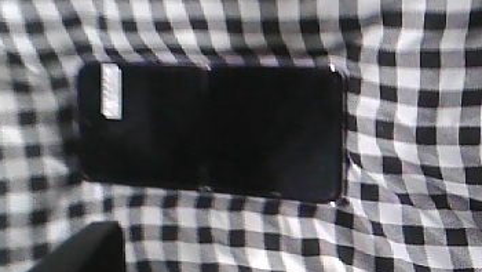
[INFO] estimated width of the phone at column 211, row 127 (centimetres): 6.9
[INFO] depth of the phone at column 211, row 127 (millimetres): 387
